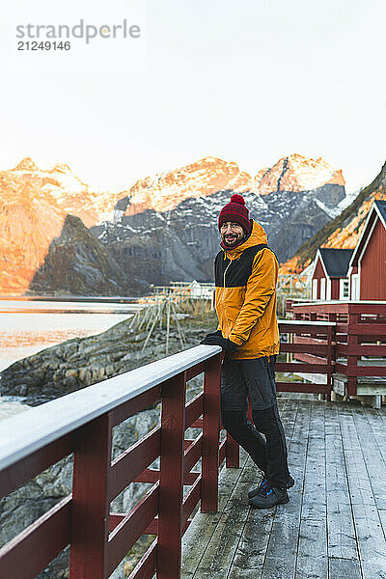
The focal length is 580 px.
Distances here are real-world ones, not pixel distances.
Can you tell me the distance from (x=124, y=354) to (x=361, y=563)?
29147mm

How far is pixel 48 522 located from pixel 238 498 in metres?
2.46

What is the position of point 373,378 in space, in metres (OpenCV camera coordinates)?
(2.24, 1.10, 7.17)

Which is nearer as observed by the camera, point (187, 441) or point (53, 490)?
point (187, 441)

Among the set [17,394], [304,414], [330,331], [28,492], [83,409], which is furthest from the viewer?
[17,394]

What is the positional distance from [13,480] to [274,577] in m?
1.84

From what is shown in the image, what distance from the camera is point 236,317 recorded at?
10.4 feet

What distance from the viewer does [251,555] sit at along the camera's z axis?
104 inches

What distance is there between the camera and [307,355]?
31.1 ft

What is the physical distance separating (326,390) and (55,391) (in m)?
27.0

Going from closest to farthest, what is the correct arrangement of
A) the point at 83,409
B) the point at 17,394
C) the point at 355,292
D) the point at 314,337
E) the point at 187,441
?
the point at 83,409
the point at 187,441
the point at 314,337
the point at 355,292
the point at 17,394

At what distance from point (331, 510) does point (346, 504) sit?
17cm

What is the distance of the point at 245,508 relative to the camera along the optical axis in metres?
3.28

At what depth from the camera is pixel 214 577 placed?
2.41m

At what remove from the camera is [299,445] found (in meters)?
4.87

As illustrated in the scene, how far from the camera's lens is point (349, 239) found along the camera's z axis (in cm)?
5888

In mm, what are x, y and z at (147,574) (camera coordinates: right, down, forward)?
(-167, 1039, 2111)

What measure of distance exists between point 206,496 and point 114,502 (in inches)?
254

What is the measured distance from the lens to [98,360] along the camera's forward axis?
31.7 meters

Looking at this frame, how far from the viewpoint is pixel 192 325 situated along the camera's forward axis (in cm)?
3647

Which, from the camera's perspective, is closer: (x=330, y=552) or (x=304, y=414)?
(x=330, y=552)

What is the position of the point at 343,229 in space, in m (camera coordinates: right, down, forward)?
(16.46, -6.62, 63.56)

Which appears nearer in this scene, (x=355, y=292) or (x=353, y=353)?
(x=353, y=353)
